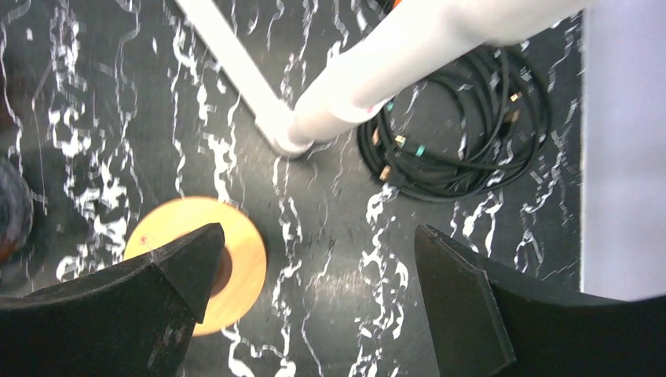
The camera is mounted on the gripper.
What's the range from the camera to pixel (442, 177)? Measure in cm. A rough figure will do. Spell it out. -> thirty-five centimetres
What's the range from the camera to pixel (63, 185)? Measure in cm. A rough figure will do. Spell it out. -> thirty centimetres
What's the range from the camera to pixel (328, 92)? Measure in cm. A rough figure will do. Spell it out. -> sixteen centimetres
What's the range from the camera to pixel (408, 168)? Measure in cm. A rough figure will do. Spell it out. -> thirty-four centimetres
